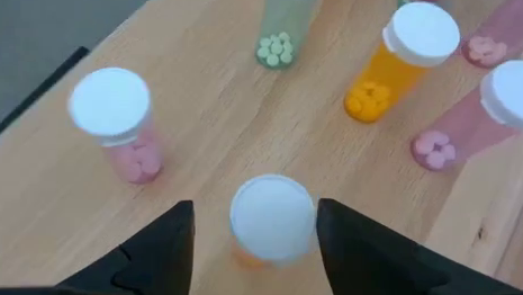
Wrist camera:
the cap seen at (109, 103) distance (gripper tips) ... 0.060 m
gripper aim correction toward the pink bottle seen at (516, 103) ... right 0.095 m, then up 0.028 m
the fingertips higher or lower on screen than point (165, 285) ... higher
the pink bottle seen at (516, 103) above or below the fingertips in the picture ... above
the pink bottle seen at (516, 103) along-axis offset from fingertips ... 0.031 m
